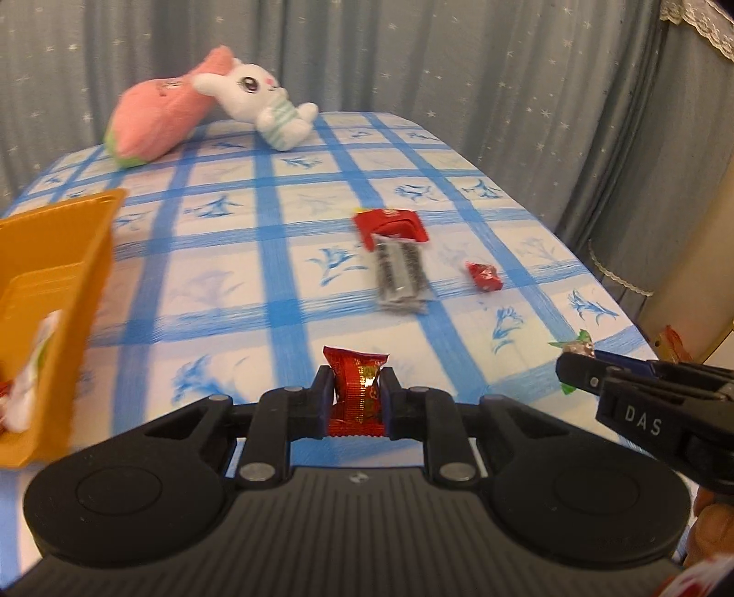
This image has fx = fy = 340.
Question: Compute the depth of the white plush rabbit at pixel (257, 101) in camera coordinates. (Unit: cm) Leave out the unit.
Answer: 40.7

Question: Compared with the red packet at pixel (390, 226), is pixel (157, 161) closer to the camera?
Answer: No

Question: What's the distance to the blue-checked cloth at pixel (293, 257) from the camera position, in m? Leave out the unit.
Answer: 0.308

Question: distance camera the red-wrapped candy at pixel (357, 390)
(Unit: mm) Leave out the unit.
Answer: 134

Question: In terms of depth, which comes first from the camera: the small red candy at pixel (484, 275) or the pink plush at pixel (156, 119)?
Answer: small red candy

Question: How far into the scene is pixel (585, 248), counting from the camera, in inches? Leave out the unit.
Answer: 46.3

